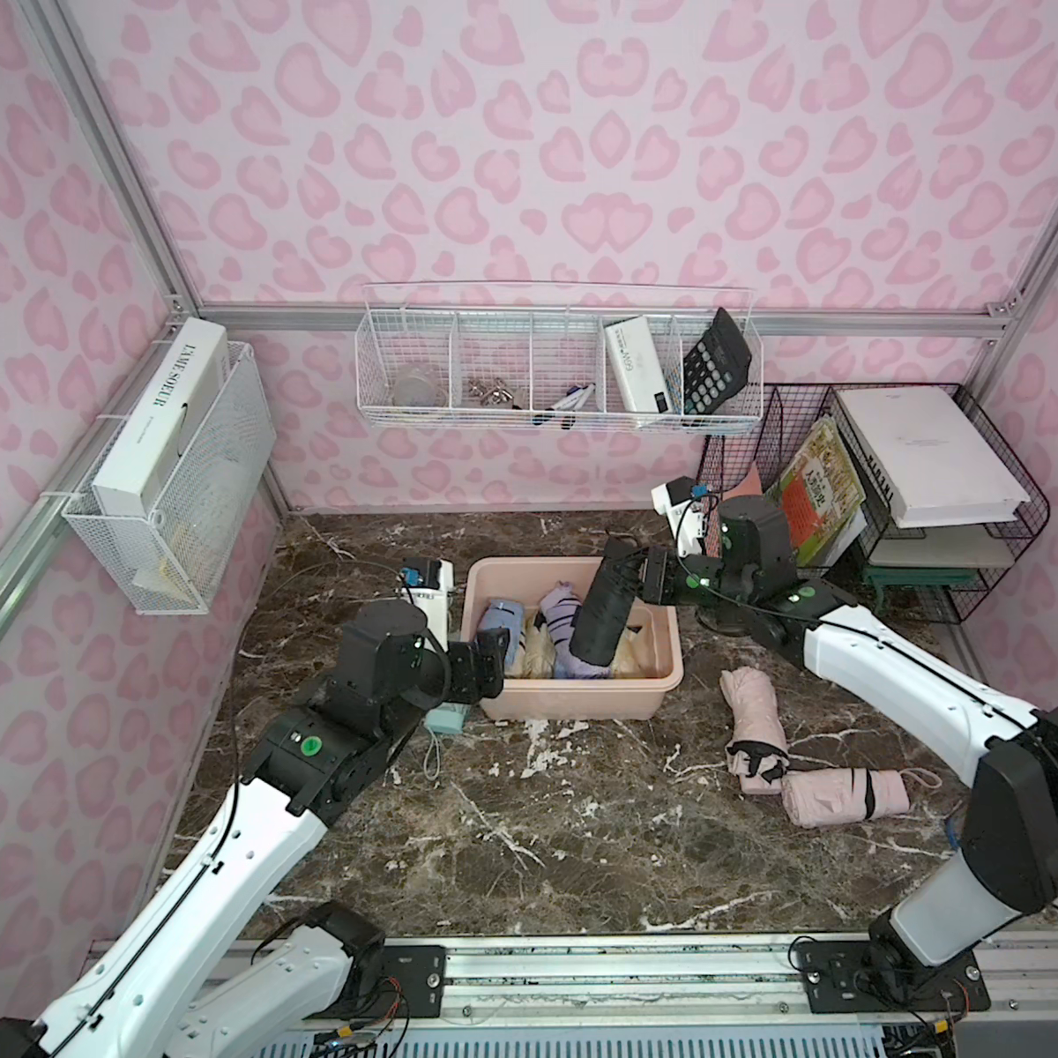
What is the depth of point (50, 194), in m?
0.725
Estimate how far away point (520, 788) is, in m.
0.900
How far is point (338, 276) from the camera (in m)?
0.941
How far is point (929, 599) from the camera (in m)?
1.100
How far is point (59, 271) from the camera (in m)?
0.741
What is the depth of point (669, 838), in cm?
85.3
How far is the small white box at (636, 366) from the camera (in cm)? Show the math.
Opposite edges: (624, 321), (649, 412)
Physical span ≈ 13.1 cm
Span in pixels = √((649 - 624)² + (412 - 321)²) = 94 px
Focal length ≈ 660 px
Depth = focal length × physical span / span in pixels = 660 × 13.1 / 94 = 92.0 cm
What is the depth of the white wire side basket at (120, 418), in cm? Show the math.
Opposite edges: (63, 509), (178, 326)
Physical span ≈ 24.8 cm
Span in pixels = √((178 - 63)² + (509 - 326)²) = 216 px
Depth = focal length × physical span / span in pixels = 660 × 24.8 / 216 = 75.8 cm
